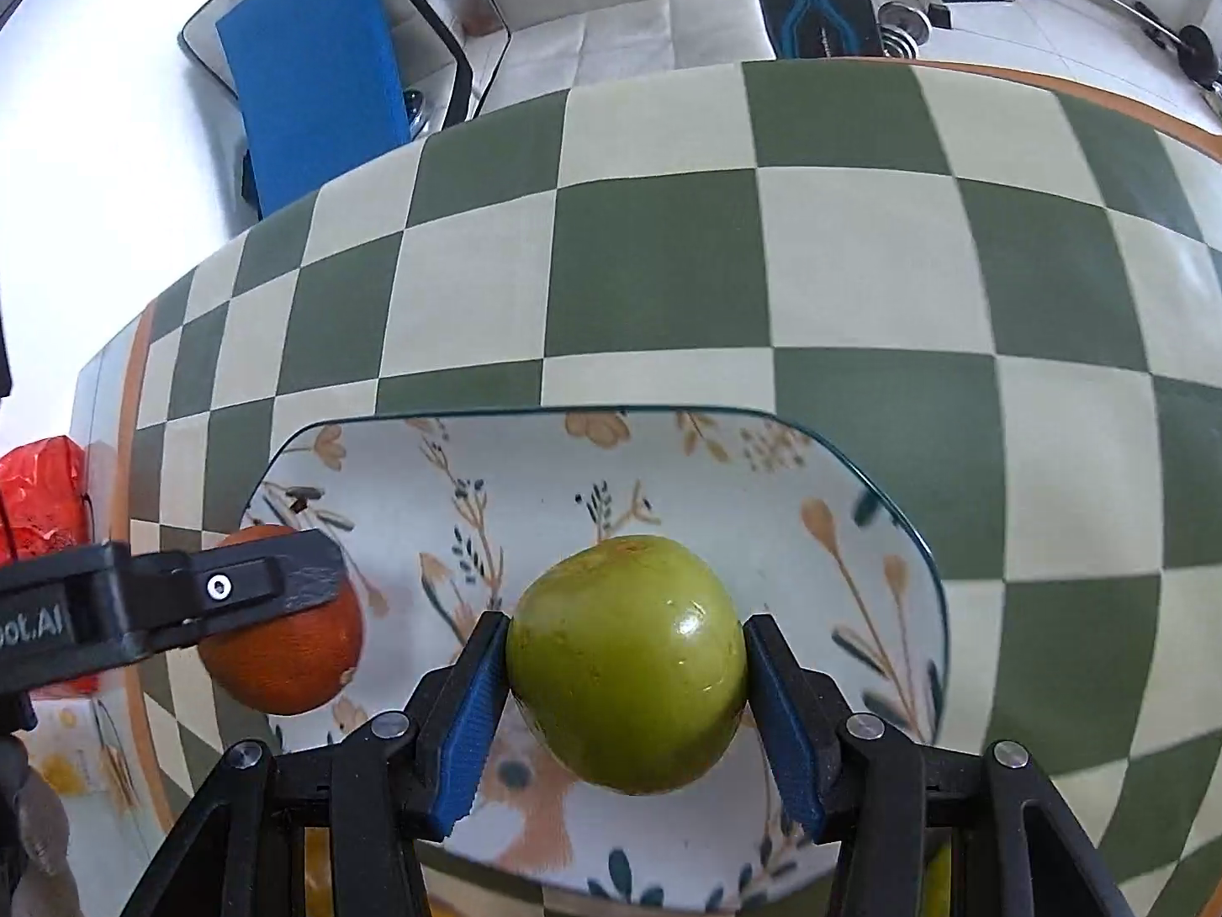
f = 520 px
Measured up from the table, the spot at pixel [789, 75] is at 0.0 cm.
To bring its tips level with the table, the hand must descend 3.4 cm.
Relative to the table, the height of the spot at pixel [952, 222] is 0.0 cm.
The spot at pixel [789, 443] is 2.6 cm above the table.
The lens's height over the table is 16.1 cm.
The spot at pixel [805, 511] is 1.8 cm above the table.
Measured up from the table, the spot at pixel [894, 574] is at 2.4 cm.
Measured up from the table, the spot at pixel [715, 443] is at 2.3 cm.
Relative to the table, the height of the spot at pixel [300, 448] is 2.5 cm.
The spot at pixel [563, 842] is 1.8 cm above the table.
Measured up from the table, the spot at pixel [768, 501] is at 1.7 cm.
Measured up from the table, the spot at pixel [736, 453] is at 2.2 cm.
